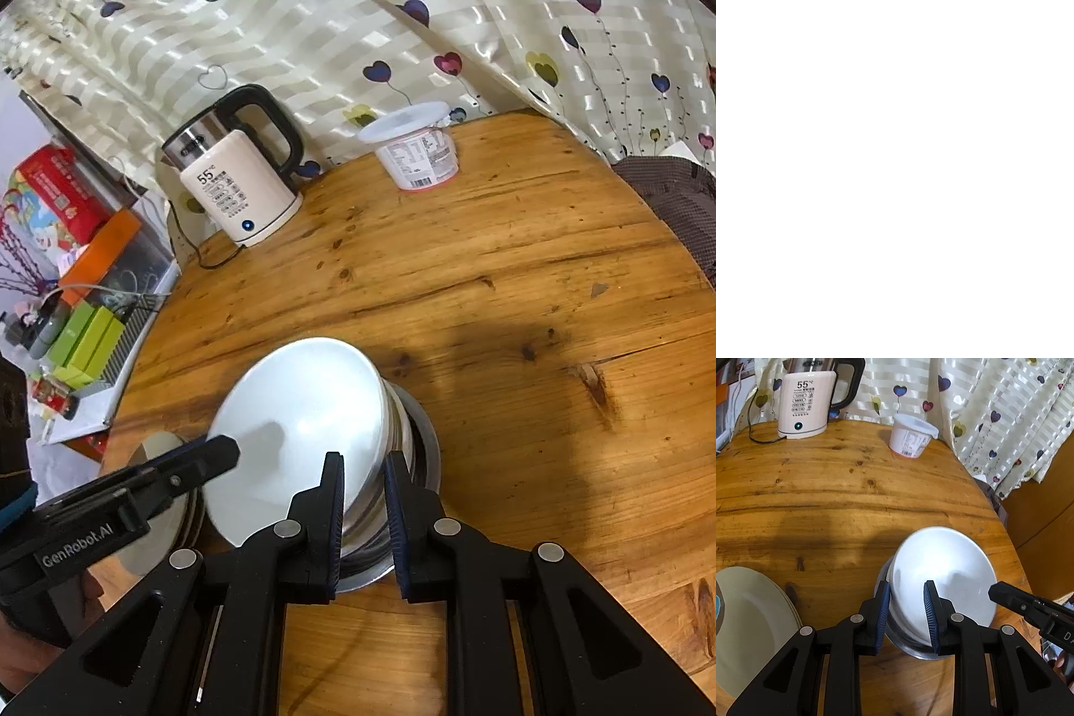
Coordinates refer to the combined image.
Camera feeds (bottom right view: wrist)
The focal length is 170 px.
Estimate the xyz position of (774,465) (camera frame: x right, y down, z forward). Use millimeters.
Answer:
(-242, -142, 251)

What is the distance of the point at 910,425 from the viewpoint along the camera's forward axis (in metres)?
0.319

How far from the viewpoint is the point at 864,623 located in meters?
0.074

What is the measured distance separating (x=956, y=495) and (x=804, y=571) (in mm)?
344

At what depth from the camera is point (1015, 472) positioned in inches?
28.11

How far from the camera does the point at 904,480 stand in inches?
13.09

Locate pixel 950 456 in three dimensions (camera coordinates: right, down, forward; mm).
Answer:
(183, -277, 507)

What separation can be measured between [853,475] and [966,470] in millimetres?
373

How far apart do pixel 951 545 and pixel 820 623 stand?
162 mm

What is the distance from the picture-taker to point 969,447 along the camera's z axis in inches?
24.24

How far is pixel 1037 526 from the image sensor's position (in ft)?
2.351

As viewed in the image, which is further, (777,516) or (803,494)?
(803,494)

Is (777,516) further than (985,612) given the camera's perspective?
Yes

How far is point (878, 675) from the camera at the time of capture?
137 mm

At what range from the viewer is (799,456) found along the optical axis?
28.4cm

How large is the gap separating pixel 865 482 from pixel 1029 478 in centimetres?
93.1

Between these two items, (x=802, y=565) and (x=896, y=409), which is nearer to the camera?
(x=802, y=565)
